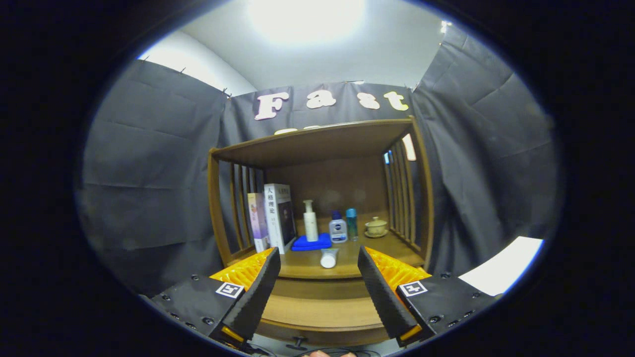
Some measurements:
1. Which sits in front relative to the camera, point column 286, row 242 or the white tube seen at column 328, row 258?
The white tube seen at column 328, row 258.
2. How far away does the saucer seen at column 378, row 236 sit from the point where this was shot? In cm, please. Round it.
About 53 cm.
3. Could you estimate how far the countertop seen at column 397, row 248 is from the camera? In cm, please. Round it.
About 41 cm.
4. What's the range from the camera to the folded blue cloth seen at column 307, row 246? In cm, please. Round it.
About 50 cm.
